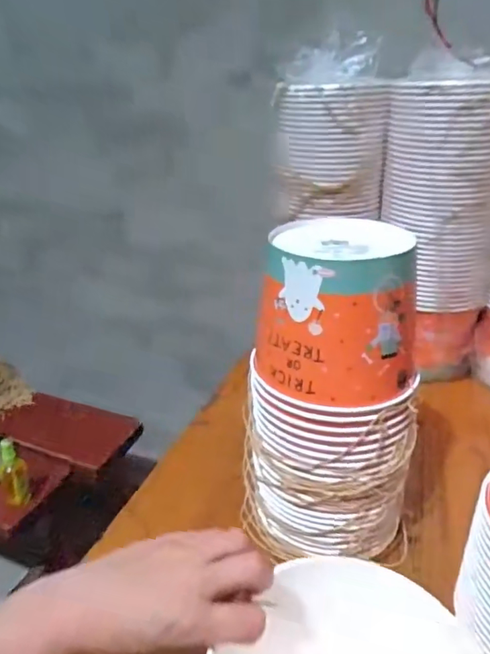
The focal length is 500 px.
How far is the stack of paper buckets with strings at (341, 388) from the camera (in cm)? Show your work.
Opposite edges: (341, 217), (325, 554)
True size ≈ 34.0 cm
Size in the image = √((341 - 325)² + (554 - 217)²) = 337 px
Depth = focal length · true size / size in the image = 500 · 34.0 / 337 = 50.4 cm
